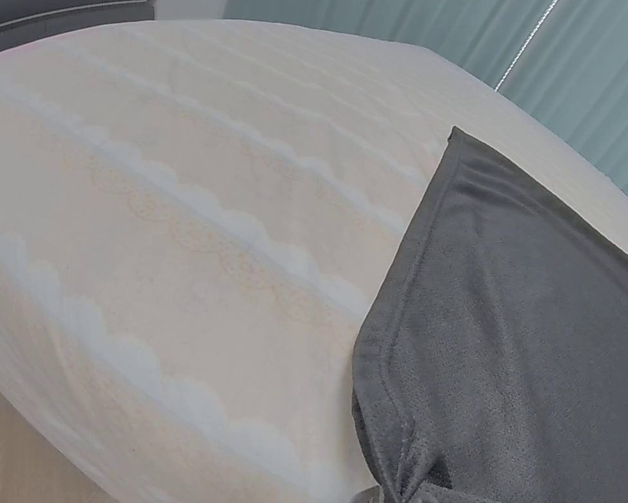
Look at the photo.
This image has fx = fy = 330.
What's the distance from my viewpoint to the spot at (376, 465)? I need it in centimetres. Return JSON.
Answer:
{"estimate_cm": 8.9}
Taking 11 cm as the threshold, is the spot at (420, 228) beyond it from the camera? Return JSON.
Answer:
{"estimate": true}
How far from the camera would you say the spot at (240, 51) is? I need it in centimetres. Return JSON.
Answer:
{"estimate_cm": 37.6}
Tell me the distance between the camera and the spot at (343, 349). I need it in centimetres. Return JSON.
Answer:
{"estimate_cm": 13.4}
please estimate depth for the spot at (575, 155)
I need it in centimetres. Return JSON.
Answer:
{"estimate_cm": 91.3}
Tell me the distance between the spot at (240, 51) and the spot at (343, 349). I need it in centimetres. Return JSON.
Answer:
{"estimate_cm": 37.7}
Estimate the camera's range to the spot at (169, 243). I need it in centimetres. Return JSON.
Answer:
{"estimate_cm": 14.9}
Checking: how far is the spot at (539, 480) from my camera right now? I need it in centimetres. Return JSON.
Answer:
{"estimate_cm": 10.1}
